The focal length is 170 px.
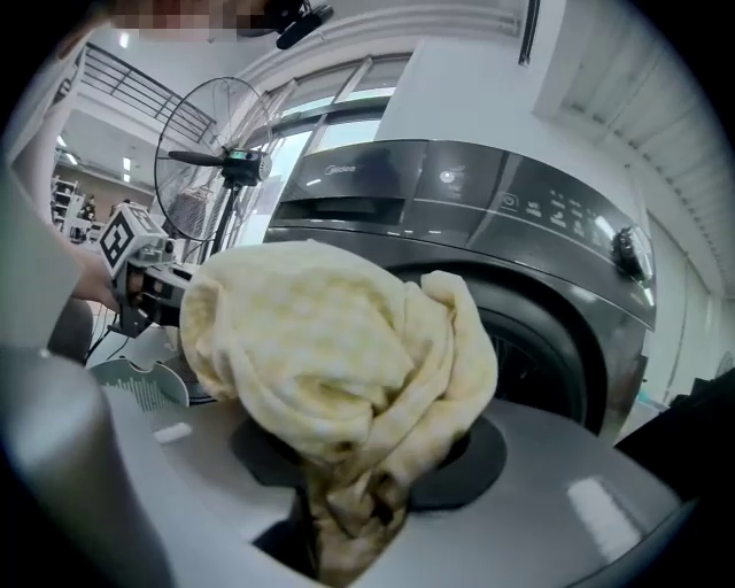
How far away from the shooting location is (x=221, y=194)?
1871 mm

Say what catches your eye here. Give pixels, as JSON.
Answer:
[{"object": "cloth", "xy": [333, 355]}]

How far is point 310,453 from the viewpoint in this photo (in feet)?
0.170

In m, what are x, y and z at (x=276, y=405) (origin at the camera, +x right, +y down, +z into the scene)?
(-0.031, 0.038, 0.050)

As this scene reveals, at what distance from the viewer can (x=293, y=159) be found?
5.252 feet

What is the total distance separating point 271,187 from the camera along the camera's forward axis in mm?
1659

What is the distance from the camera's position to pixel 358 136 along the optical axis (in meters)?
1.391

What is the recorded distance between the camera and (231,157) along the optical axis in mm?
501

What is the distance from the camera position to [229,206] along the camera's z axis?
0.593 m

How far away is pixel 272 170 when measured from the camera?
66.68 inches

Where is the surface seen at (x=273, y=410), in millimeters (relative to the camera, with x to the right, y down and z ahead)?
(-32, 40, 50)
